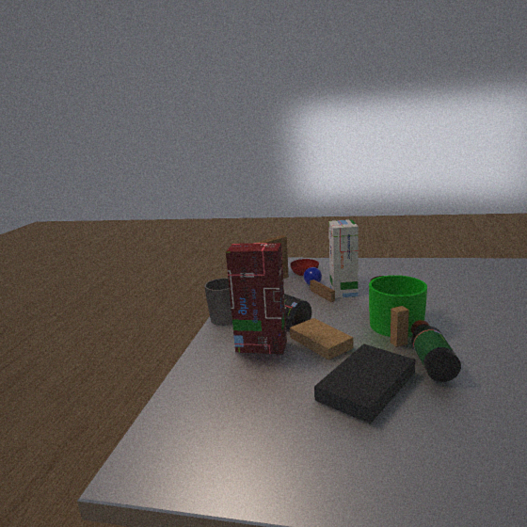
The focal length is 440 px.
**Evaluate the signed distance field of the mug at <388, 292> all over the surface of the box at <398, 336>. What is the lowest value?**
0.5 cm.

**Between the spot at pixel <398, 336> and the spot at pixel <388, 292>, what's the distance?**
12.0 cm.

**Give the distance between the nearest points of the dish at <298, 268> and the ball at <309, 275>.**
2.8 cm.

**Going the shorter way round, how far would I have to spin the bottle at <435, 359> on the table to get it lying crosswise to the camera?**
87 degrees.

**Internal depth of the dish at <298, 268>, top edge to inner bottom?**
1.7 cm.

